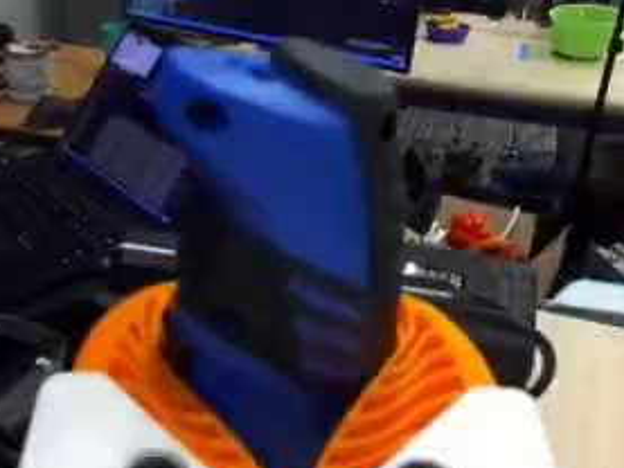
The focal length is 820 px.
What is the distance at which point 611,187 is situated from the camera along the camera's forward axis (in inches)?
93.55

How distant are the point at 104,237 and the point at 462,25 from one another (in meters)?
1.83

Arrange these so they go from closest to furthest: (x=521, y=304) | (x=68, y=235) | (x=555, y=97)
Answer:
(x=521, y=304) → (x=68, y=235) → (x=555, y=97)

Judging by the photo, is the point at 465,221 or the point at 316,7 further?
the point at 316,7

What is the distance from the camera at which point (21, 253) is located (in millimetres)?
924

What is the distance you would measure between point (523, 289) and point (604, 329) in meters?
0.12

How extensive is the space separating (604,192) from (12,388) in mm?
2205

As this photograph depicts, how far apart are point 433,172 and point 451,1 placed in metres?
1.39

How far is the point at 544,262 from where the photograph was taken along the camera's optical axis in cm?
112.8

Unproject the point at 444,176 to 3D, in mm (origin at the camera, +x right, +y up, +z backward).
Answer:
(448, 195, -2840)

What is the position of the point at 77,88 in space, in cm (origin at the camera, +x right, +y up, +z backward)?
(-48.3, 30.0, -167.7)

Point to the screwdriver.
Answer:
(275,282)

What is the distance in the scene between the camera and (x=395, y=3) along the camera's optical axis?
4.721ft

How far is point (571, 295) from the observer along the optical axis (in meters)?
0.96

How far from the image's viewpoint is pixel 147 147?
1017mm

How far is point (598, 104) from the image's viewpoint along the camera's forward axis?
1.94m

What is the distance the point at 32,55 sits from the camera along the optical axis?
5.258 feet

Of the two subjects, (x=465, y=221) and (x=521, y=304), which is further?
(x=465, y=221)
